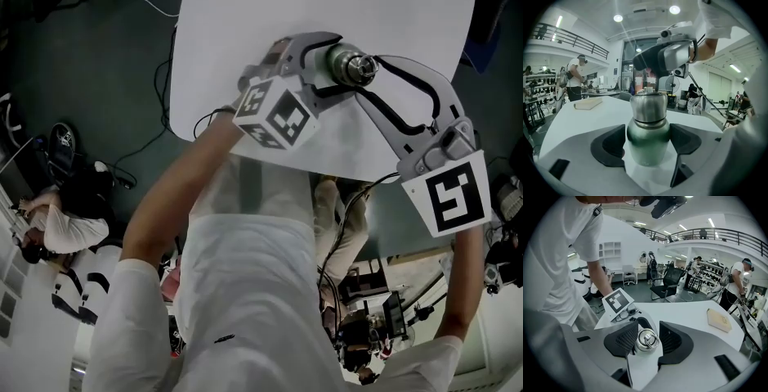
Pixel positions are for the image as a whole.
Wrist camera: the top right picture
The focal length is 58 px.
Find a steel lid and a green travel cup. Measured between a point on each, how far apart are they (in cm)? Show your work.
Steel lid: pixel (649, 107), depth ≈ 5.7 cm
Green travel cup: pixel (647, 142), depth ≈ 5.8 cm
Gap in the image plane ≈ 4.2 cm
Depth gap = 5.8 - 5.7 = 0.1 cm
Straight-line distance = √(gap in the image plane² + depth gap²) = √(4.2² + 0.1²) = 4.2 cm
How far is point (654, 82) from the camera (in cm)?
329.9
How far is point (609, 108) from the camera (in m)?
0.356
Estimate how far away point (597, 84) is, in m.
3.122
